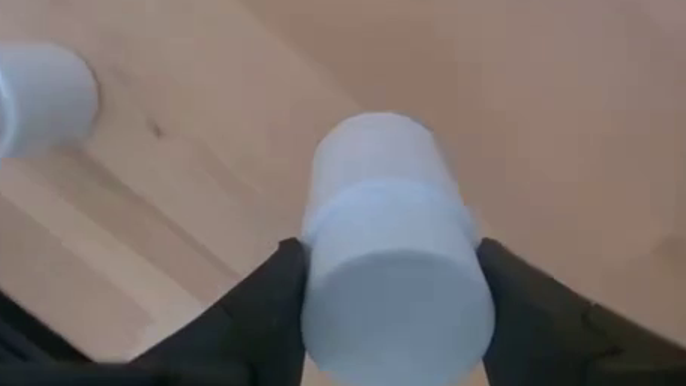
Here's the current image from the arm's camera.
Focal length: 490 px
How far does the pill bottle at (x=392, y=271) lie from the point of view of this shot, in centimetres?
7 centimetres

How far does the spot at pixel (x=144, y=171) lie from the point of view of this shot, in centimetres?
20 centimetres

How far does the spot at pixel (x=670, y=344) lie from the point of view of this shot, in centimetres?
6 centimetres

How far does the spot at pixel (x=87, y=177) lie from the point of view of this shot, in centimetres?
21 centimetres

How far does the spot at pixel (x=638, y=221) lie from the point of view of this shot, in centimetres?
18 centimetres

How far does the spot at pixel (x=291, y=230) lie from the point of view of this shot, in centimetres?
20 centimetres

